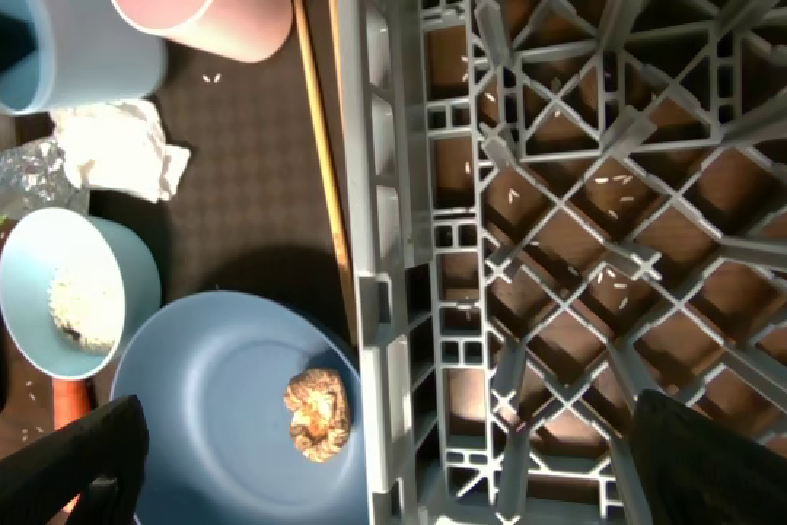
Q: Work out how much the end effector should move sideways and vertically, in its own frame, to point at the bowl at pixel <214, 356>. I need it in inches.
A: left: 4.9 inches; down: 5.0 inches
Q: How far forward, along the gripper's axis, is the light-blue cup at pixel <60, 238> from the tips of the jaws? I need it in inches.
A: roughly 9.5 inches
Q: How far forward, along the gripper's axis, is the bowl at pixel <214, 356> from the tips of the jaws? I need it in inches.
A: roughly 7.9 inches
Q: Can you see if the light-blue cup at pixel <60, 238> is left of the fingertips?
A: yes
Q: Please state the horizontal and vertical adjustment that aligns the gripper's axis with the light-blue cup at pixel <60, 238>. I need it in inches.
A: left: 9.5 inches; down: 2.2 inches
